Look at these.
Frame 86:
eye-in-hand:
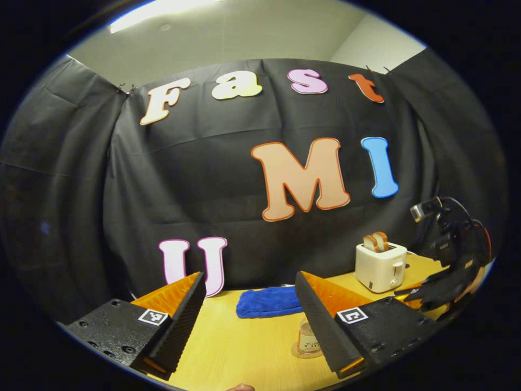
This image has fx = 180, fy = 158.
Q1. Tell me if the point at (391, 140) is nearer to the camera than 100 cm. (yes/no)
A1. yes

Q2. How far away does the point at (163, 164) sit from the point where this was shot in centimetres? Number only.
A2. 61.7

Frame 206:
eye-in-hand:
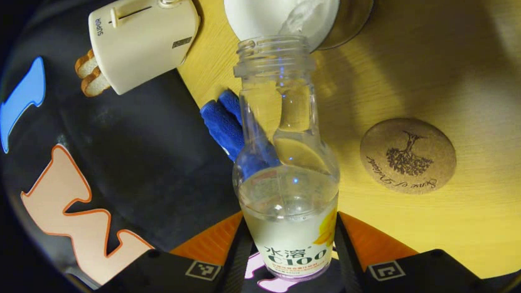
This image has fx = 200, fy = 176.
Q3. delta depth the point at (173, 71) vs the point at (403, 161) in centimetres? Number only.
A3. 28.4

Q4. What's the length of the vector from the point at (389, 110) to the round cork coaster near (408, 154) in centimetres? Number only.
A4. 4.8

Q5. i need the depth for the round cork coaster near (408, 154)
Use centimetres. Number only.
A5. 13.3

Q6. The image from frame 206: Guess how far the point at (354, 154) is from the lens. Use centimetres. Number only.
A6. 18.3

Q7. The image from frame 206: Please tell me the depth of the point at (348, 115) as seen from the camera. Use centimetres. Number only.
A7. 16.0

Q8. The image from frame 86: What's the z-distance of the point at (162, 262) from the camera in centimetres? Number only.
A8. 57.8

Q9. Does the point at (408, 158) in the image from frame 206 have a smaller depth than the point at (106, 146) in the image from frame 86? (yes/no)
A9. yes

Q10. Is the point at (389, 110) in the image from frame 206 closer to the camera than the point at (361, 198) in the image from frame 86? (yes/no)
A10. yes

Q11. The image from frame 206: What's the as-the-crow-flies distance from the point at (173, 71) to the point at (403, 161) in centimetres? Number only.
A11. 49.1

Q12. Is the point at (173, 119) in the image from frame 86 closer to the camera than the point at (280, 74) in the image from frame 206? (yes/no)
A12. no

